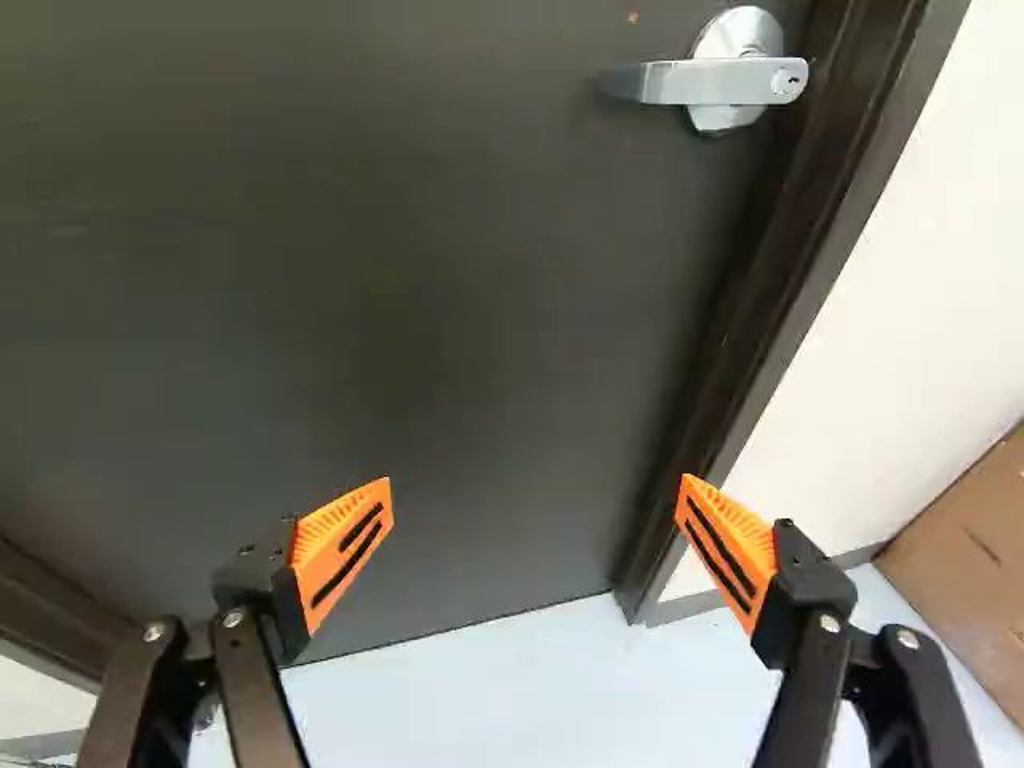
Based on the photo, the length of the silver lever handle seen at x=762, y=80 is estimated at 14.5 centimeters.
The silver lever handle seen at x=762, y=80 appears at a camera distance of 25.7 centimeters.
